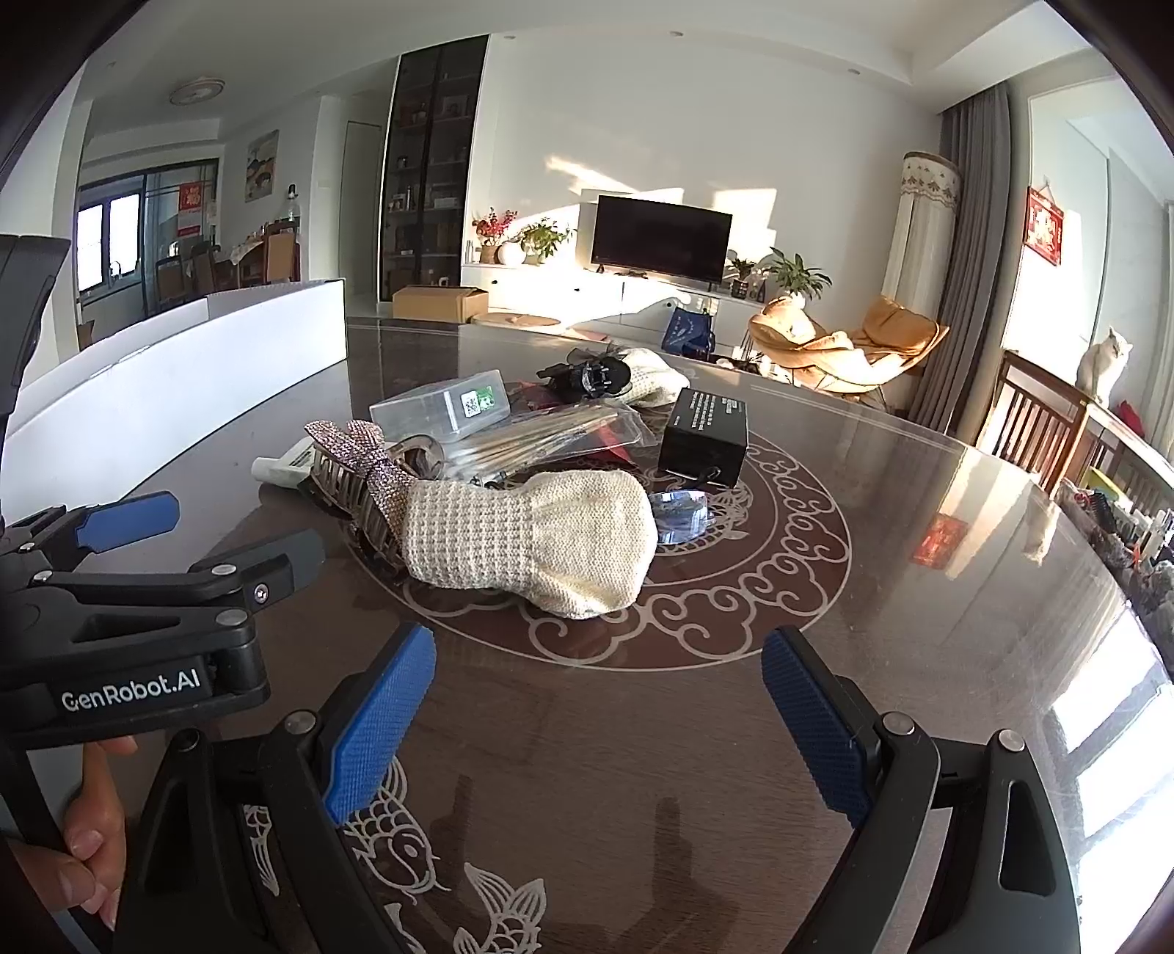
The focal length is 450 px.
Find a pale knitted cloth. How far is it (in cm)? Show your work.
Pixel: (569, 541)
Opposite edges: (403, 556), (656, 539)
Apparent span = sqrt((656 - 403)^2 + (556 - 539)^2) = 254 px
Real span: about 10.1 cm
Distance = focal length * real span / apparent span = 450 * 10.1 / 254 = 17.9 cm
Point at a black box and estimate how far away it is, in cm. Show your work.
Pixel: (703, 445)
Opposite edges: (665, 428), (746, 447)
Apparent span = sqrt((746 - 665)^2 + (447 - 428)^2) = 83 px
Real span: about 5.6 cm
Distance = focal length * real span / apparent span = 450 * 5.6 / 83 = 30.4 cm
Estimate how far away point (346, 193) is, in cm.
322.3
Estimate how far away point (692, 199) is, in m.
2.387
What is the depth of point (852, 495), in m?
0.328
